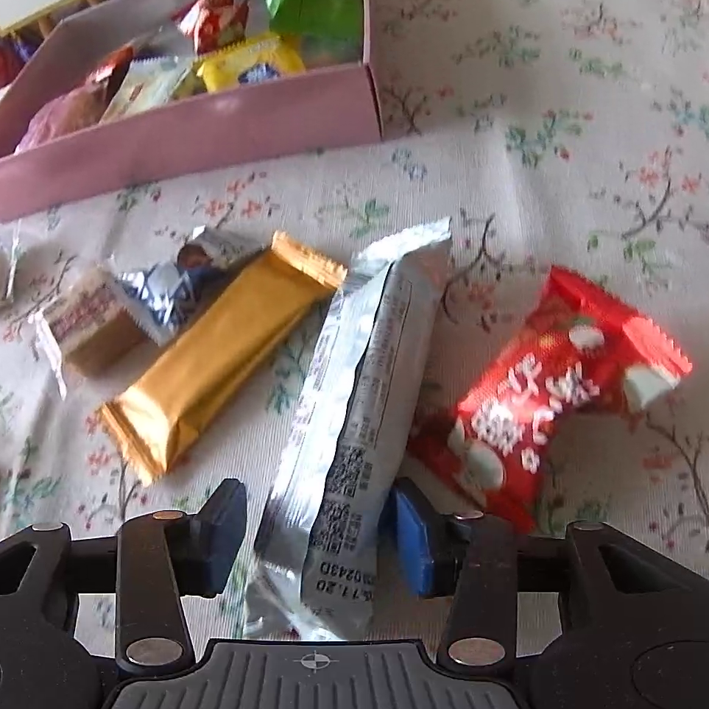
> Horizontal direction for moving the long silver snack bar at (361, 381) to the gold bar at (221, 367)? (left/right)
left
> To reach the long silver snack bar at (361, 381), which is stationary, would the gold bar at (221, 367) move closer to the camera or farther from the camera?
closer
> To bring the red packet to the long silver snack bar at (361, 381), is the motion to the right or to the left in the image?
left
